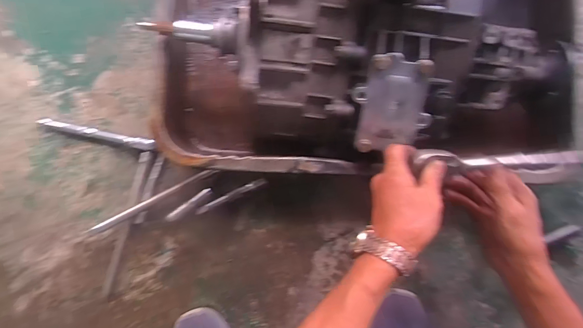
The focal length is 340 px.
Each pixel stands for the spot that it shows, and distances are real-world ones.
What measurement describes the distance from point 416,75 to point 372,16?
3.50 inches

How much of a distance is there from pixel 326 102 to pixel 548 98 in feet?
1.12

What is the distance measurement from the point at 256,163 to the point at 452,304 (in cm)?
42.1

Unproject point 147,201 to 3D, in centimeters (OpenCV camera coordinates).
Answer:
(-23.4, 6.1, 55.3)

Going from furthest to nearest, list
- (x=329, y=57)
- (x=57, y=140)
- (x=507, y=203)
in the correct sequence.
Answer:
(x=57, y=140)
(x=329, y=57)
(x=507, y=203)

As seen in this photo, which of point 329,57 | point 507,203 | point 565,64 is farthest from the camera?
point 565,64

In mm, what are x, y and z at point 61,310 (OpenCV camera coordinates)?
(-381, 243, 563)

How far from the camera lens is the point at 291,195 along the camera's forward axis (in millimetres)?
593

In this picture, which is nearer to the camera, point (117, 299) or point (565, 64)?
point (565, 64)

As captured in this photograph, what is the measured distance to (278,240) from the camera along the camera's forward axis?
58.1 centimetres

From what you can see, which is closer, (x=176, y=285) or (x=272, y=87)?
(x=272, y=87)

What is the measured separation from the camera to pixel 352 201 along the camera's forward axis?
571 mm

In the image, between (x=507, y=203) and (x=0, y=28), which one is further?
(x=0, y=28)

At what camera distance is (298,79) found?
17.02 inches

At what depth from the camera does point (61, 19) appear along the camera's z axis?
0.56m

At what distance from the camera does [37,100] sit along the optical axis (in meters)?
0.55

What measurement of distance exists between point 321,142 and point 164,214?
0.945 ft

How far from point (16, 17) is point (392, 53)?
1.968 feet

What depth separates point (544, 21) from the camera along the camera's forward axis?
1.674 feet

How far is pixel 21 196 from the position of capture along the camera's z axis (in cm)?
55.0

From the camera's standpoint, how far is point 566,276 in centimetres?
61.6

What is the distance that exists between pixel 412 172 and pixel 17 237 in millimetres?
614

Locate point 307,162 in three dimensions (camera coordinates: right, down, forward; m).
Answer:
(0.022, -0.002, 0.484)
